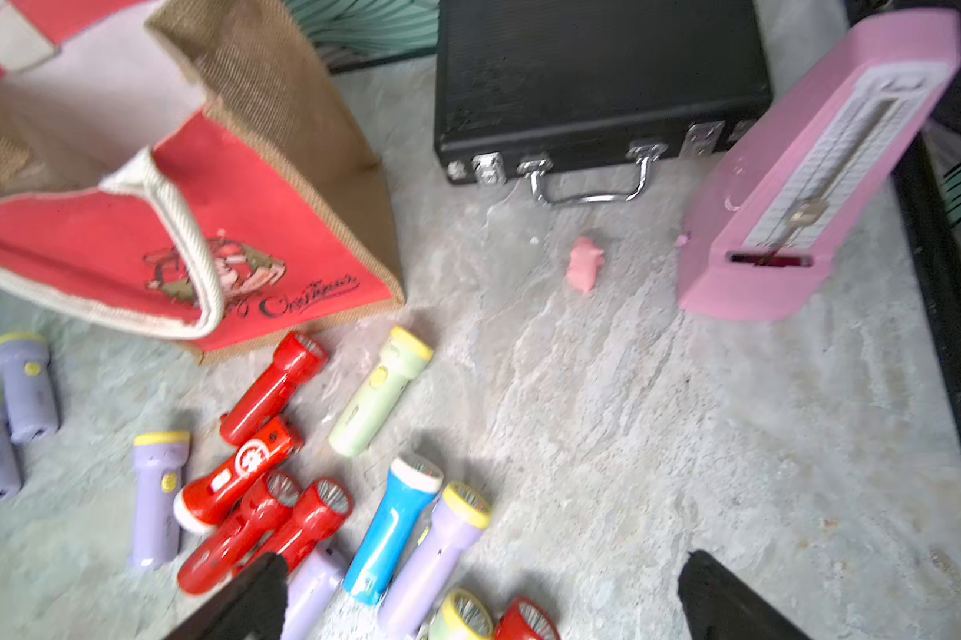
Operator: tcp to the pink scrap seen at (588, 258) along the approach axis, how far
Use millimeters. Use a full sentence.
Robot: Along the gripper's pointing direction, the pink scrap seen at (588, 258) lies ahead of the fingertips by 301 millimetres.
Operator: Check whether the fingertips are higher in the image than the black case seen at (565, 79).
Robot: No.
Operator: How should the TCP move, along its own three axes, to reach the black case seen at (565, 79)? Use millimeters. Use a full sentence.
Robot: Expressed in the hand's own frame, the displacement to the black case seen at (565, 79) is 84 millimetres to the right, 133 millimetres up and 383 millimetres forward.
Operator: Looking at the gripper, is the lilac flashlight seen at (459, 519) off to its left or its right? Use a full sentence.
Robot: The lilac flashlight seen at (459, 519) lies to the gripper's left.
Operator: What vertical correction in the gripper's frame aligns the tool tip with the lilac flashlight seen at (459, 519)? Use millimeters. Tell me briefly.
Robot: Move 171 millimetres down.
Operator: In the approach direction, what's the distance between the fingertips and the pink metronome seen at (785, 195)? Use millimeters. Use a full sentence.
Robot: The gripper's remaining advance to be level with the pink metronome seen at (785, 195) is 202 millimetres.
